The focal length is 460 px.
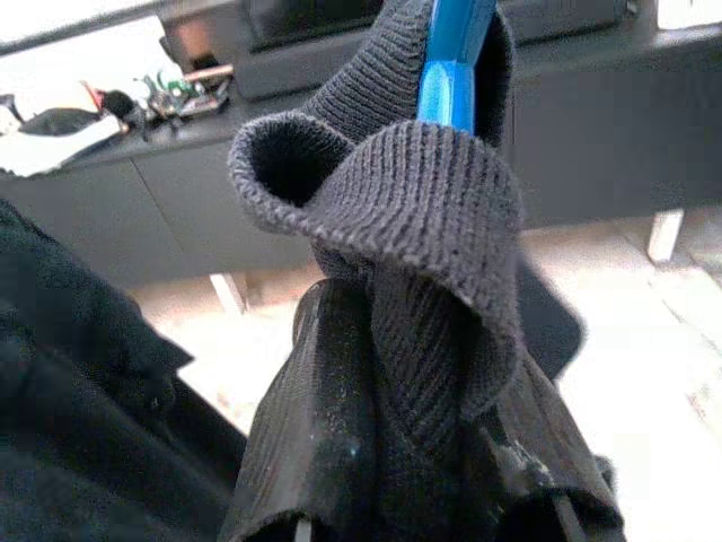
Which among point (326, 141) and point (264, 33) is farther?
point (264, 33)

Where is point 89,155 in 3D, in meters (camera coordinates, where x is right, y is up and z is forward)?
(-0.588, 0.248, 0.963)

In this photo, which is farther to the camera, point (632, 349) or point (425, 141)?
point (632, 349)

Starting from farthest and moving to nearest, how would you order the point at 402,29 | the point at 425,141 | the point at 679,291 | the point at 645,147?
the point at 679,291, the point at 645,147, the point at 402,29, the point at 425,141

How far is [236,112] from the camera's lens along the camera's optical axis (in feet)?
3.161

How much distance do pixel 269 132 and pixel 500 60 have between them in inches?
1.96

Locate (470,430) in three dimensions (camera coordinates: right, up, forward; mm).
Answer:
(13, -20, 58)

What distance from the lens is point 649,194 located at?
92.0 cm

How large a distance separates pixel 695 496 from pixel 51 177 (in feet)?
4.510

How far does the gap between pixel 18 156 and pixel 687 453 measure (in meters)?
1.439

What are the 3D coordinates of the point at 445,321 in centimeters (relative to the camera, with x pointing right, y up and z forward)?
(1.1, -0.7, 6.1)

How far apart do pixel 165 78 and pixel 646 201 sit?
3.925ft

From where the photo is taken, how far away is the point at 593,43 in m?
0.824

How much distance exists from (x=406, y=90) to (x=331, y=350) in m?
0.051

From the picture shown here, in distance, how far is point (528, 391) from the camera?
6.1 cm

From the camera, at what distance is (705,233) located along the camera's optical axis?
1178 mm

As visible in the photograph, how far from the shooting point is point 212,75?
1.086 metres

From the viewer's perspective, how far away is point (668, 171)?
886mm

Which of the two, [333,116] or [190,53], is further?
[190,53]

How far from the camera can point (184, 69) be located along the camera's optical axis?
1095 mm

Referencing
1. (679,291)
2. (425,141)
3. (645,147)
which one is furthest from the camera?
(679,291)

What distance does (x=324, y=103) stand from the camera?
0.305 ft

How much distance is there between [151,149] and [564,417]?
1.015 meters
